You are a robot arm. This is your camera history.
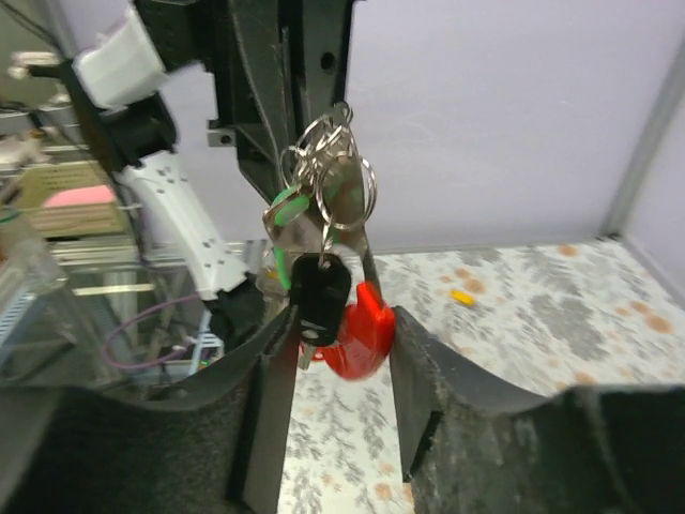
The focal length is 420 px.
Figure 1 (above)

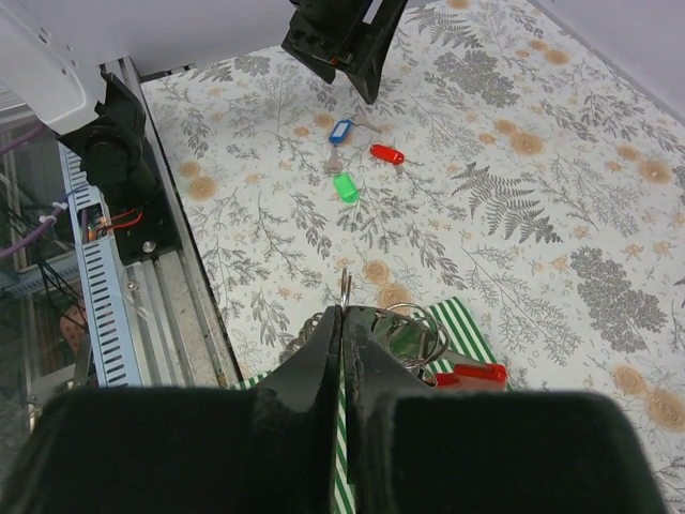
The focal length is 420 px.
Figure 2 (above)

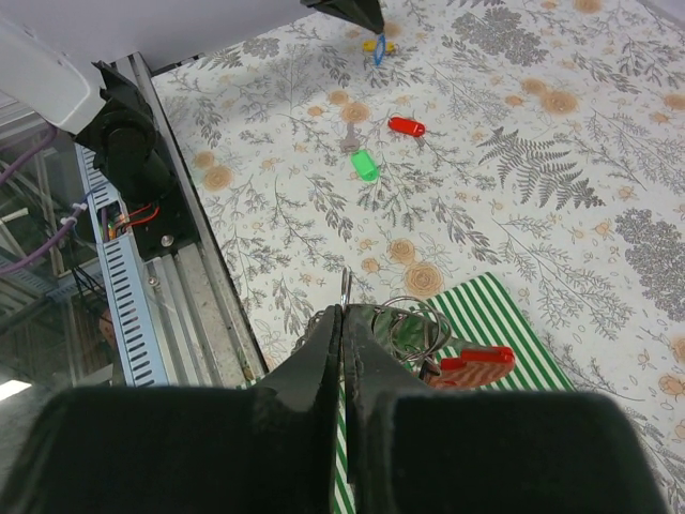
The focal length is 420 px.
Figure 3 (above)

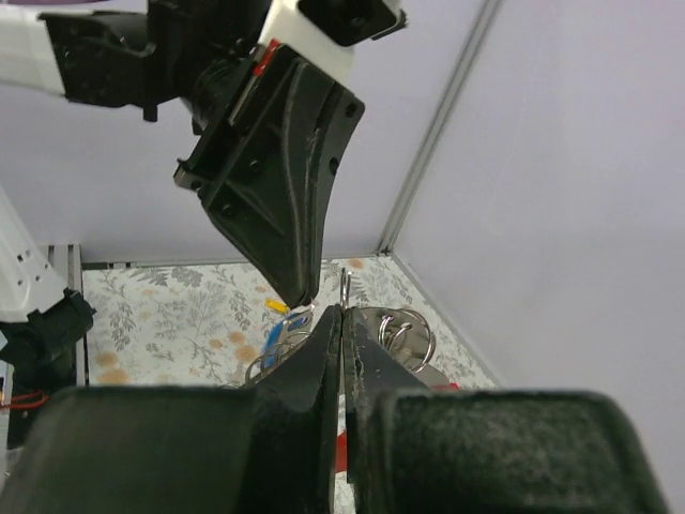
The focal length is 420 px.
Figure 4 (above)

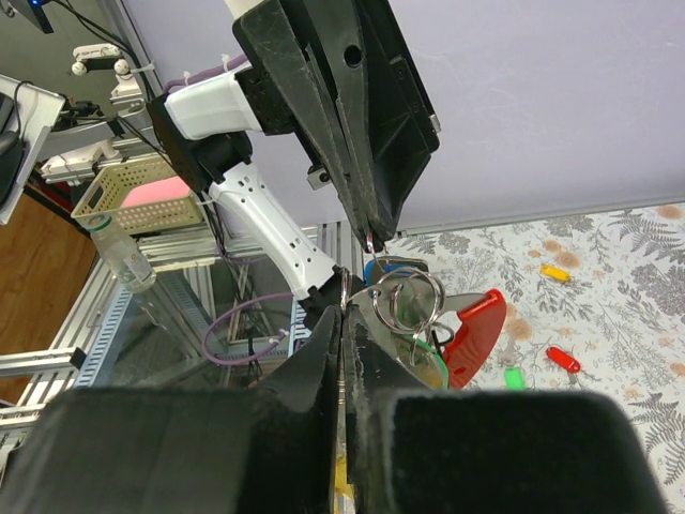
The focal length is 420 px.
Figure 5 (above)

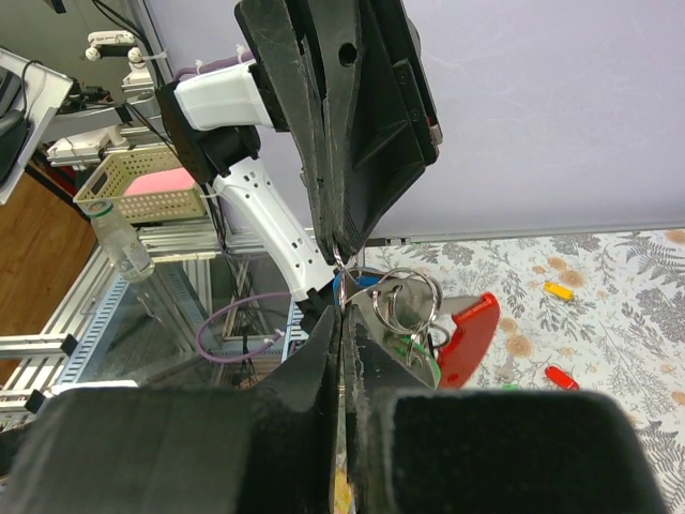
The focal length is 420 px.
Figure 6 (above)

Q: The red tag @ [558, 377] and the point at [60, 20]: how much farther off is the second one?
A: about 51.0 inches
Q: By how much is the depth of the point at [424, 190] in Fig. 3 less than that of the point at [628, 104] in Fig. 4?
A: 6.0 inches
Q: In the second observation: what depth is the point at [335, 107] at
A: about 24.6 inches
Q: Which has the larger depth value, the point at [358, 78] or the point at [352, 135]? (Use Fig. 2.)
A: the point at [352, 135]
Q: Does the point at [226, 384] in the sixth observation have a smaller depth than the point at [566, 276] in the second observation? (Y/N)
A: N
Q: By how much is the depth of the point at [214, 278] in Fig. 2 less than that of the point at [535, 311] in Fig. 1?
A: 9.7 inches
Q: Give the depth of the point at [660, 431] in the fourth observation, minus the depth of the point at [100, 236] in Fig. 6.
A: -4.5 inches
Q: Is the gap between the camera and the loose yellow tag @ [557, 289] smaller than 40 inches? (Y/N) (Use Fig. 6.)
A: Y
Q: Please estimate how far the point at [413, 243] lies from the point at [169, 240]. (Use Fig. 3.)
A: about 11.0 inches
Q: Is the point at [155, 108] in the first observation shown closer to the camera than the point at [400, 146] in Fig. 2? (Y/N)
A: Y
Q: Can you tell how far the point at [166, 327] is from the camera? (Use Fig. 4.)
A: about 27.8 inches
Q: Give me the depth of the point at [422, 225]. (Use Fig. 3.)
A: about 18.6 inches
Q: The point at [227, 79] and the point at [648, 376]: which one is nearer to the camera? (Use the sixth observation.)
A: the point at [227, 79]
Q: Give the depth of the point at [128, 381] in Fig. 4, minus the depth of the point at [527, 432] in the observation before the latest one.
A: 22.6 inches
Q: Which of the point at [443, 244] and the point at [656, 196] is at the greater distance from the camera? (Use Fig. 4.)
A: the point at [443, 244]
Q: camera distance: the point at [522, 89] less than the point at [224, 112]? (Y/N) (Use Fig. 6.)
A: N
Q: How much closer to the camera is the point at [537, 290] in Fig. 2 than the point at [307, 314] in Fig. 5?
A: 4.7 inches
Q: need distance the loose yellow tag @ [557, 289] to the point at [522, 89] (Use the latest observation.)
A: about 13.2 inches
